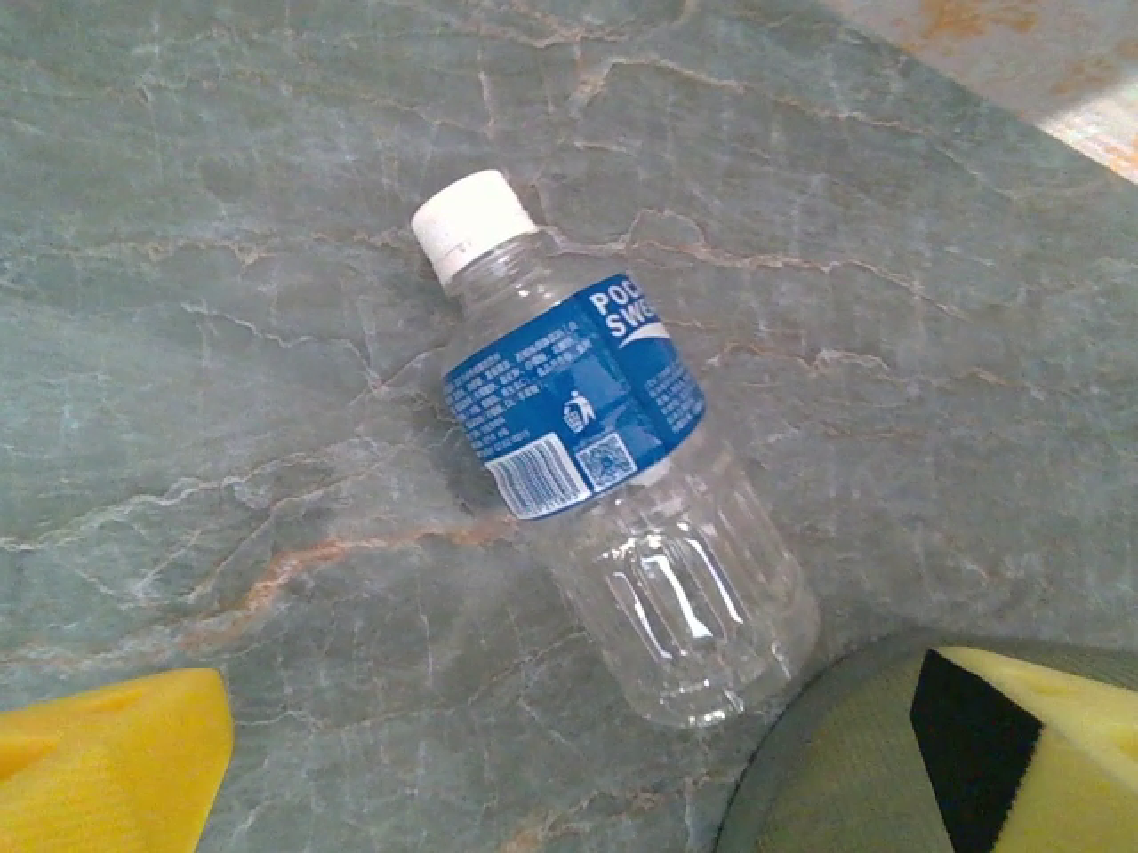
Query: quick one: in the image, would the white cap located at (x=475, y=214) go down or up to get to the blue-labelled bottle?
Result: Down.
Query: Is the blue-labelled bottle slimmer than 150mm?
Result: Yep.
